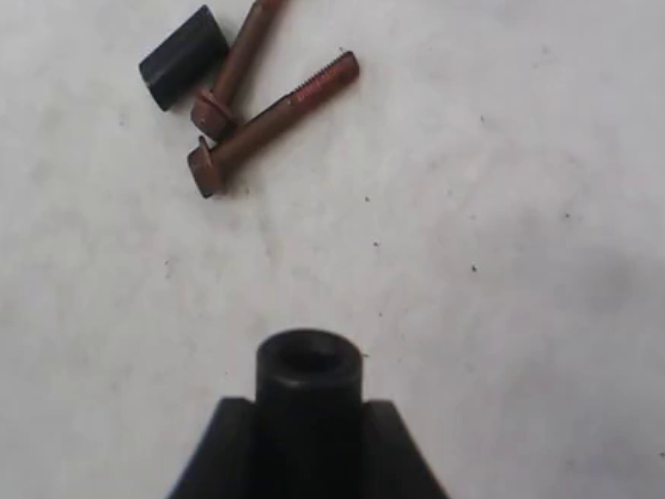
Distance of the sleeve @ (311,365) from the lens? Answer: 10.5 cm
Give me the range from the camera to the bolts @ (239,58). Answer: 26.2 cm
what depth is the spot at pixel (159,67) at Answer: 25.8 cm
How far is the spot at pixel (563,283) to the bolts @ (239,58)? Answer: 13.7 cm
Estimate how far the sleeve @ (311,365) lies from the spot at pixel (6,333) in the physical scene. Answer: 20.3 cm
